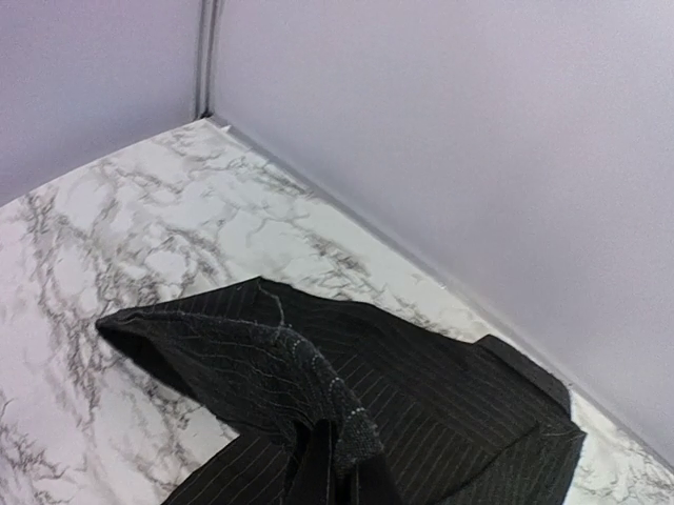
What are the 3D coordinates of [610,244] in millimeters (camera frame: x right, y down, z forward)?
(315, -6, 321)

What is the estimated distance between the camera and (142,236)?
415 millimetres

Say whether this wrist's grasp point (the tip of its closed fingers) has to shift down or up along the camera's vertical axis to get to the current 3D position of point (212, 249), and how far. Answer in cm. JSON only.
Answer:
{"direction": "up", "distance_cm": 5.2}

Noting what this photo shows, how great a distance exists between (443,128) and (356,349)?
0.893ft

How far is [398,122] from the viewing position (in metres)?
0.435

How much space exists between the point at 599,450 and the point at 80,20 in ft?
3.087

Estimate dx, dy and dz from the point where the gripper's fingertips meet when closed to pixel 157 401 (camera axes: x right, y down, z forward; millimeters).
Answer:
(-159, 88, 196)

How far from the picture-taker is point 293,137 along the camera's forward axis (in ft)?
1.854

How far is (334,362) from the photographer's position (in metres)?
0.354

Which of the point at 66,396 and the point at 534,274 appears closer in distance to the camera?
the point at 66,396

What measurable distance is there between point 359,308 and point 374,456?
1.073 ft

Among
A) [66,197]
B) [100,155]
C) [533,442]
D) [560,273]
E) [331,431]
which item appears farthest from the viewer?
[100,155]

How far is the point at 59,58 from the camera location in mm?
382

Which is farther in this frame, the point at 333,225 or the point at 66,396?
the point at 333,225

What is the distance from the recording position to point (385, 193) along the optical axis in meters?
0.501

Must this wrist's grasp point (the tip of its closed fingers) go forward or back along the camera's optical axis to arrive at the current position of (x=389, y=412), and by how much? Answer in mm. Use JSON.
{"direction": "forward", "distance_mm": 232}

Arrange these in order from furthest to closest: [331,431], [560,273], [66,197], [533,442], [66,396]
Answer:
[66,197] > [560,273] > [533,442] > [66,396] > [331,431]

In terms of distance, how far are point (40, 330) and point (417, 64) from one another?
0.518 m

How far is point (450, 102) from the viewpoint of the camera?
0.378 meters

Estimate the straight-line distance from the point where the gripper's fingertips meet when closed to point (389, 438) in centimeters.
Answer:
25.5

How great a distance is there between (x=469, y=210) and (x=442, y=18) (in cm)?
23.4

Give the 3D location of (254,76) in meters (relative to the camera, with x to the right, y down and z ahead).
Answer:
(-0.125, -0.292, 0.556)

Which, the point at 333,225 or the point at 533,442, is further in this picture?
the point at 333,225

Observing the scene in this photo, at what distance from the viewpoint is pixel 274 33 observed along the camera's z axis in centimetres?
48.7

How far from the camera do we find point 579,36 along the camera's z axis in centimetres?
24.9

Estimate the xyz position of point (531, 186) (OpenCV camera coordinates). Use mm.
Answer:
(228, -71, 360)

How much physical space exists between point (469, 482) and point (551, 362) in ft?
0.794
